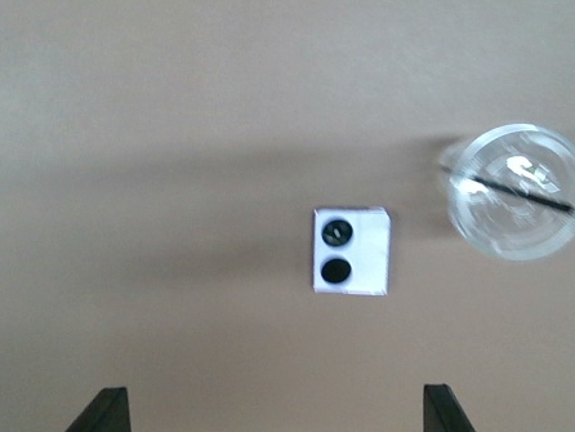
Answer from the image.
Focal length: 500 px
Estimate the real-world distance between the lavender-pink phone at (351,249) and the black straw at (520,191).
About 0.193 meters apart.
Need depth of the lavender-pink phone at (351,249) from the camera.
It's roughly 0.499 meters from the lens.
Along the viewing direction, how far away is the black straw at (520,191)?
About 0.341 meters.
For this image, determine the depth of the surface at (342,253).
Roughly 0.500 meters.
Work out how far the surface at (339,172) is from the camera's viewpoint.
Approximately 0.493 meters.
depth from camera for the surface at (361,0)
The camera is 0.455 meters from the surface at (361,0).
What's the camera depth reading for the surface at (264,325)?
It's about 0.539 meters away.
